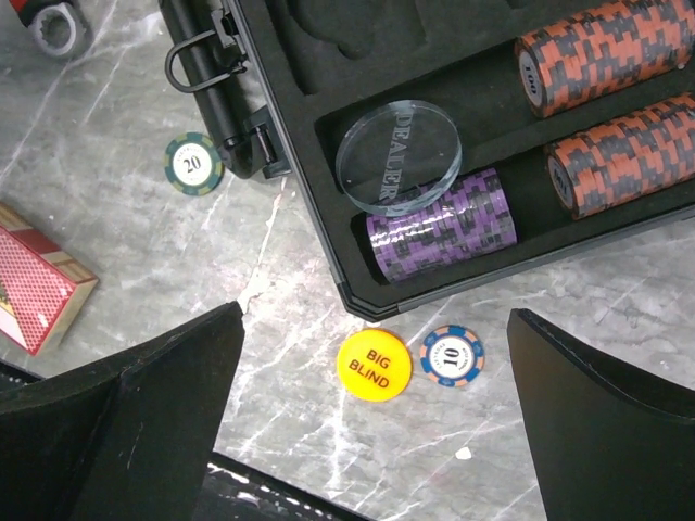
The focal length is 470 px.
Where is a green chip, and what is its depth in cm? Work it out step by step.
Pixel: (191, 157)
Edge pixels: (179, 136), (205, 193)
Size in the image = sqrt((205 - 179)^2 + (193 - 136)^2) = 63 px
Physical size: about 4.0 cm
Distance from the camera = focal length * physical size / size in the image = 470 * 4.0 / 63 = 29.8 cm
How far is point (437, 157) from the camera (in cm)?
22.7
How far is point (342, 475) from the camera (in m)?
0.325
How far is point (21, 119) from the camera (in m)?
0.314
